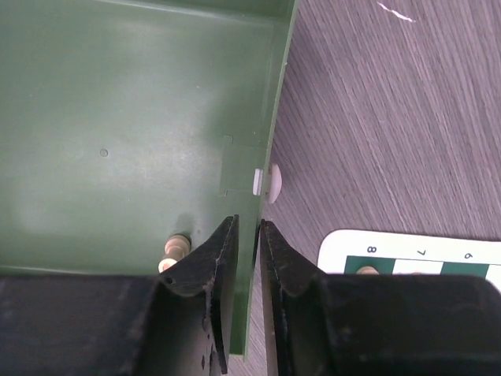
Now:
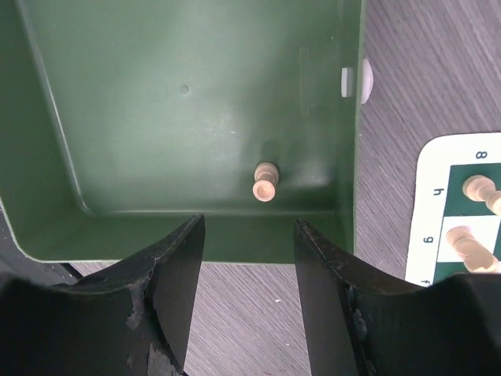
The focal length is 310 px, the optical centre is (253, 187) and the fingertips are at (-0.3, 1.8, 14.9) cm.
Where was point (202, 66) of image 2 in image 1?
[125, 134]
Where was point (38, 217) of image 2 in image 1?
out of view
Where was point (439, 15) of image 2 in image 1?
[344, 129]
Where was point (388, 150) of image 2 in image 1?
[295, 236]
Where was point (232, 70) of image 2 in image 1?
[156, 143]
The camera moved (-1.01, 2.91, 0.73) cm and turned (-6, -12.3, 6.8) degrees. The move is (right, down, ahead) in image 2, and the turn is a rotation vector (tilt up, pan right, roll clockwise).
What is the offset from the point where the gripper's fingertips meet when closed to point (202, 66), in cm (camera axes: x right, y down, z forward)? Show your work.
Match in image 1: (125, 134)
Lens distortion: small
With the camera's turn undone = (125, 134) rotated by (6, 12.3, -6.8) degrees = (189, 116)
Shift in y = 116 − 66 = 50 px
Pixels from centre = 116 − 187 = -71 px
Depth = (focal length × move down − pixels from centre × move ahead) ÷ shift = (310 × 2.91 − (-71) × 0.73) ÷ 50 = (902.1 − (-51.83)) ÷ 50 = 953.93 ÷ 50 = 19.1 cm
Right of the camera = (x − centre x) × depth ÷ focal length = (202 − 253) × 19.1 ÷ 310 = -3.1 cm
Down from the camera = (y − centre y) × depth ÷ focal length = (66 − 187) × 19.1 ÷ 310 = -7.5 cm
From the fingertips = (right, down, depth) − fingertips = (-3.1, -7.5, 19.1) − (-0.3, 1.8, 14.9) = (-2.8, -9.3, 4.2) cm
Between the fingers? no
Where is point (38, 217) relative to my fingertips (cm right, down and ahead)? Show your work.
Match in image 1: out of view, so can't triangulate
Depth by eye ≈ 19.6 cm
Right of the camera ≈ -13.8 cm
Down from the camera ≈ 1.9 cm
From the fingertips = (right, down, depth) − fingertips = (-13.8, 1.9, 19.6) − (-0.3, 1.8, 14.9) = (-13.5, 0.1, 4.7) cm
Between the fingers? no
